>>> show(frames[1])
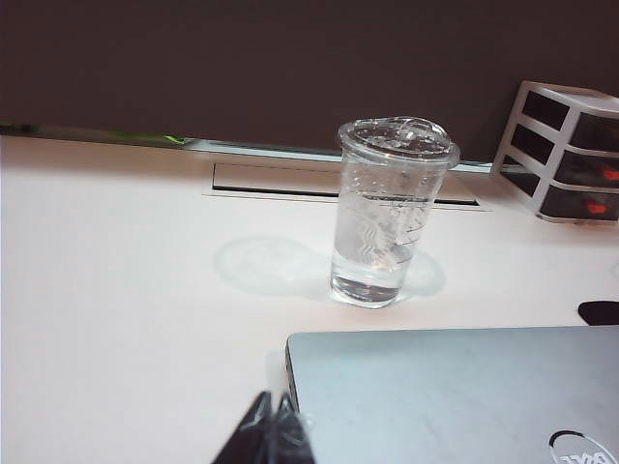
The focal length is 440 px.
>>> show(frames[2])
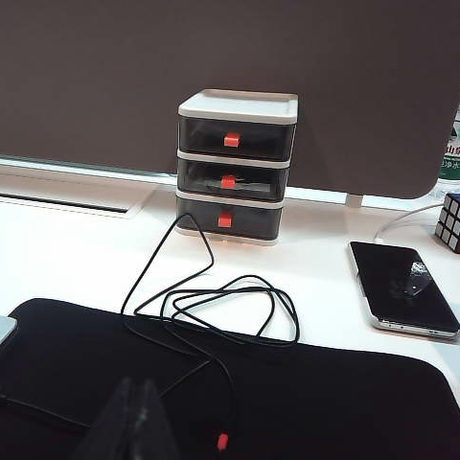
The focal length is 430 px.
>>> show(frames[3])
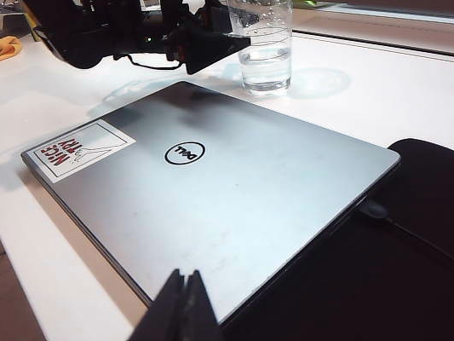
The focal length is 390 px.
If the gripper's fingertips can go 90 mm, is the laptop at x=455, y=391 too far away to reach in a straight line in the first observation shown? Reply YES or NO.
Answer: YES.
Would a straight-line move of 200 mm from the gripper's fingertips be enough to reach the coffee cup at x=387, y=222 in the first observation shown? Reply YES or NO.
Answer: NO.
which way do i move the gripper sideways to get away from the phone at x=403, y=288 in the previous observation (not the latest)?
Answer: Left.
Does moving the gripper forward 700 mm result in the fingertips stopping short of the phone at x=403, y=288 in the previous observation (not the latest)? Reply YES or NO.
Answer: NO.
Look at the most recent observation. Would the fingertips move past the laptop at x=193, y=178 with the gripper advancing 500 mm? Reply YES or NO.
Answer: YES.
